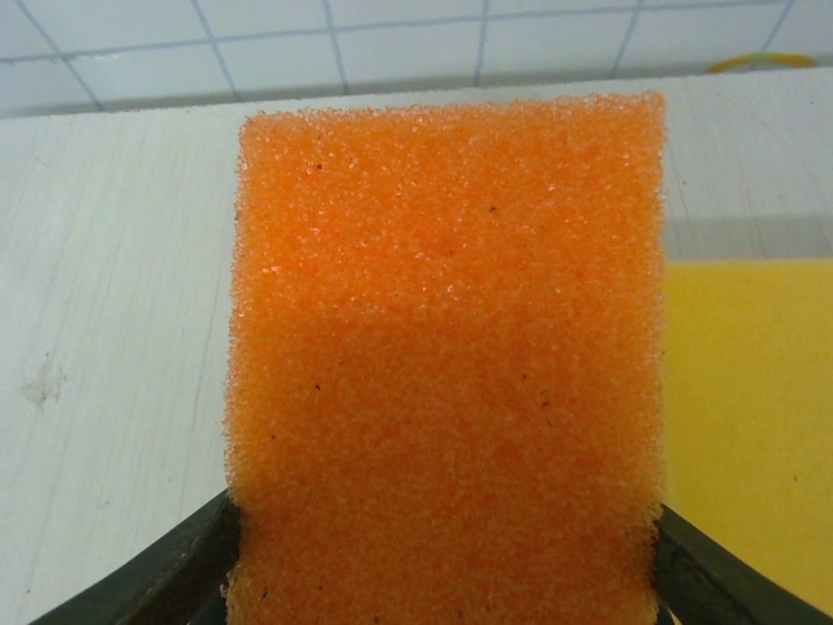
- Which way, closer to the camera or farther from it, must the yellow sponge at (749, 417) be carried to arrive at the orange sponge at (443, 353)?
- Closer
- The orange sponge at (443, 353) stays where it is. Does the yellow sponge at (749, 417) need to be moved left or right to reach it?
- Left
